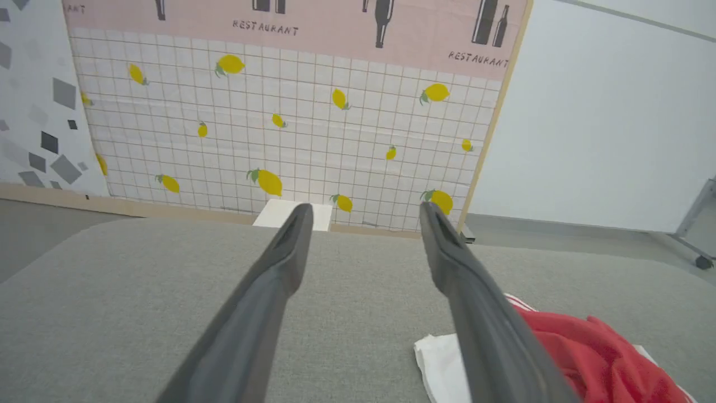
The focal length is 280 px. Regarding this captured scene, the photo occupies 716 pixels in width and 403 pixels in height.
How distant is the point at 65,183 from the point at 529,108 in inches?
66.77

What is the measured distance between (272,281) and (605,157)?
1450 millimetres

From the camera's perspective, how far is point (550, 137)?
1037 millimetres

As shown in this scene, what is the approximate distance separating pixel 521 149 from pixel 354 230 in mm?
728

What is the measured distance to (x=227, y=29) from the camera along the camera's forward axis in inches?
28.32

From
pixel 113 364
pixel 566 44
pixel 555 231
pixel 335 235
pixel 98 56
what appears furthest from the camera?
pixel 555 231

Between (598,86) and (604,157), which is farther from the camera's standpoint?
(604,157)

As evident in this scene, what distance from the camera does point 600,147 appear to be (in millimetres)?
1053

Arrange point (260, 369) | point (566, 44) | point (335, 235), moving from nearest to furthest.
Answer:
point (260, 369)
point (335, 235)
point (566, 44)

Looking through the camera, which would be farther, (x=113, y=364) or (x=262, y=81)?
(x=262, y=81)

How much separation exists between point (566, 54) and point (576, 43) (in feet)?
0.15

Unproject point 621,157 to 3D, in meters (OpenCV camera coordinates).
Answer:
(1.087, -0.141, 1.070)

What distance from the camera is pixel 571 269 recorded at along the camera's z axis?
0.41 meters

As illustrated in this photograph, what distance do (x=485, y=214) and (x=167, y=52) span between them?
127.5cm

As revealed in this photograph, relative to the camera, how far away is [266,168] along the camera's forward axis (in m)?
0.89

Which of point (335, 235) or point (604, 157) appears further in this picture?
point (604, 157)

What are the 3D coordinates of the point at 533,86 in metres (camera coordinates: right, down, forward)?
(0.633, -0.376, 0.956)

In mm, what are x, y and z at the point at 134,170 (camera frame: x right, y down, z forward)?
(-746, -71, 897)

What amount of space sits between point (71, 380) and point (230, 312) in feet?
0.88

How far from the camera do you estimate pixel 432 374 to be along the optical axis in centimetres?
23.1

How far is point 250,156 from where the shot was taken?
0.88m

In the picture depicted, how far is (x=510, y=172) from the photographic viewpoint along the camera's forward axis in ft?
3.61

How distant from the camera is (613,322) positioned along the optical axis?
0.31m
